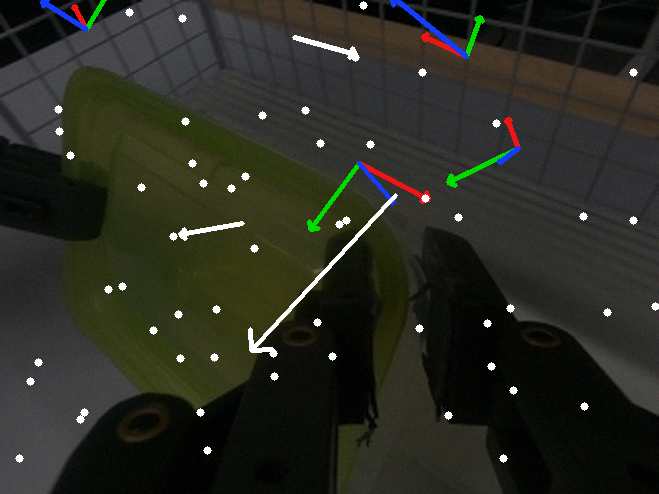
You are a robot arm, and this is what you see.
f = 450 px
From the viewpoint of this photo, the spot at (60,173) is 18.2 cm away.
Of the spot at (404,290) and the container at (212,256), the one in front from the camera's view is the spot at (404,290).
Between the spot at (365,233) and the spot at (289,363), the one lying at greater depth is the spot at (365,233).
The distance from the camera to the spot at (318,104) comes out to 31.6 cm.
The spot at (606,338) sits 18.0 cm from the camera.
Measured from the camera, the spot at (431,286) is 8.7 cm away.
